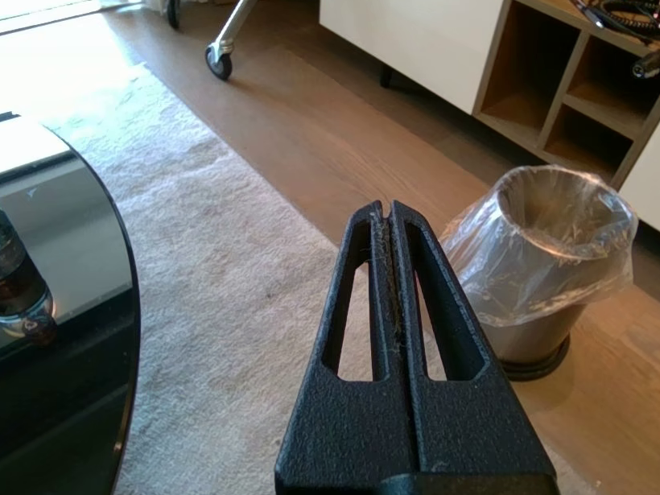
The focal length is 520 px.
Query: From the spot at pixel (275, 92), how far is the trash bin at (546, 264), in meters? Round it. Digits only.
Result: 1.03
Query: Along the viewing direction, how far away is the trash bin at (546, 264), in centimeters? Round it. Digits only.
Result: 69
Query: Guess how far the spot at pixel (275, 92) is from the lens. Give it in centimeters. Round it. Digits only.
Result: 150
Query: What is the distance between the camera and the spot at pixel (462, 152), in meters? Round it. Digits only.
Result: 1.35
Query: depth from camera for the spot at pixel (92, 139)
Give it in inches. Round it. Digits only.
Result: 52
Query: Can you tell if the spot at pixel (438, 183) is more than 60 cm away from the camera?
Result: Yes
